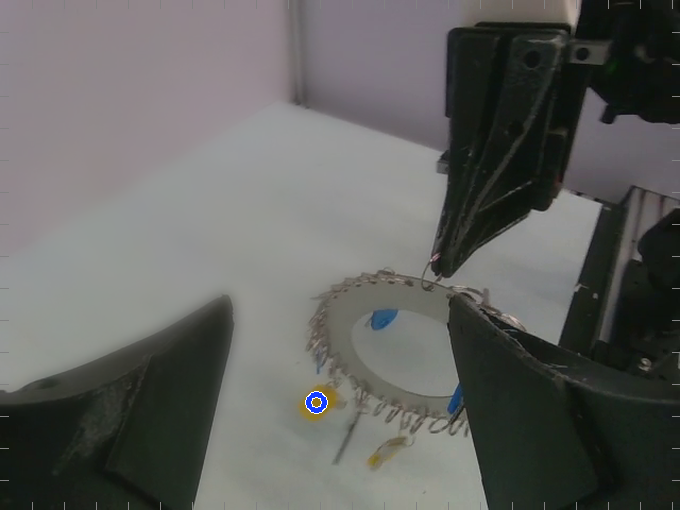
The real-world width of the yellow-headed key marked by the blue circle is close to 1.0 in.
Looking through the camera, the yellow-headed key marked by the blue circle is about 14.0 in away.
